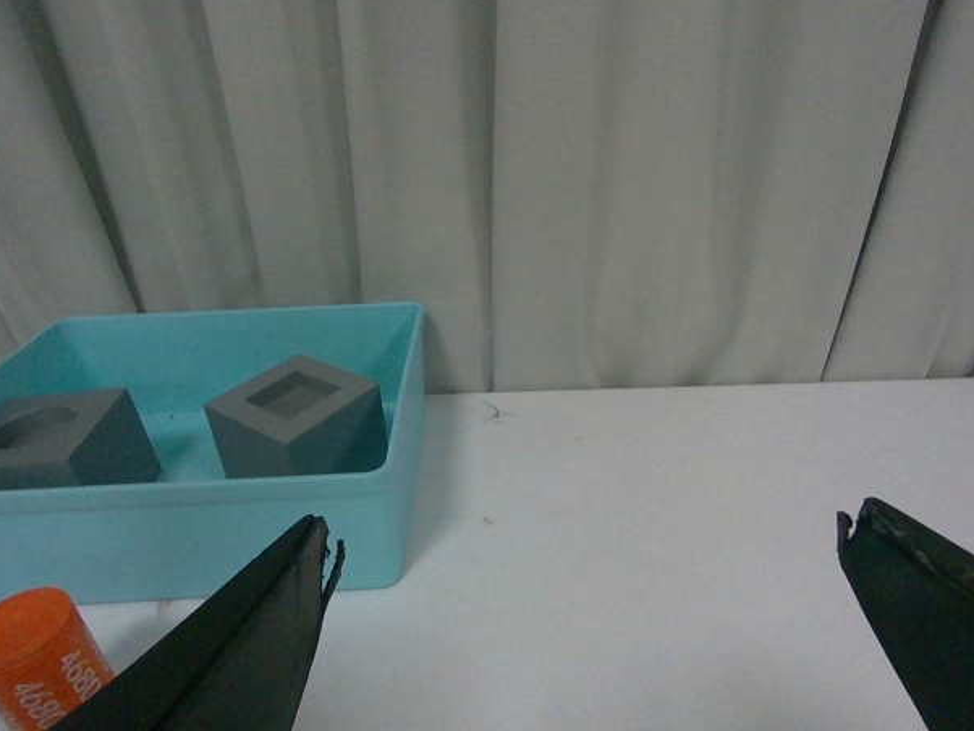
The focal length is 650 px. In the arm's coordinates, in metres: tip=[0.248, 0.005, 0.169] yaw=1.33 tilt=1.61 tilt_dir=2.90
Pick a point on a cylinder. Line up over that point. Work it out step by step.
Cylinder: pixel (39, 670)
Where the gripper would land: below the image
Offset right in the image ≈ -0.236 m
Offset up in the image ≈ 0.121 m
Image right, in the arm's axes = (cos(yaw), sin(yaw)) = (cos(1.33), sin(1.33)) = (0.238, 0.971)
Image up, in the arm's axes = (-sin(yaw), cos(yaw)) = (-0.971, 0.238)
Move = offset right × image right + offset up × image up = -0.236 × (0.238, 0.971) + 0.121 × (-0.971, 0.238) = (-0.174, -0.200) m
Target = tip + move = (0.248, 0.005) + (-0.174, -0.200) = (0.074, -0.195) m
Distance to move = √((-0.174)² + (-0.200)²) = 0.265 m
Lined up before moving (within 0.02 m)? 0.265 ≥ 0.02, so no
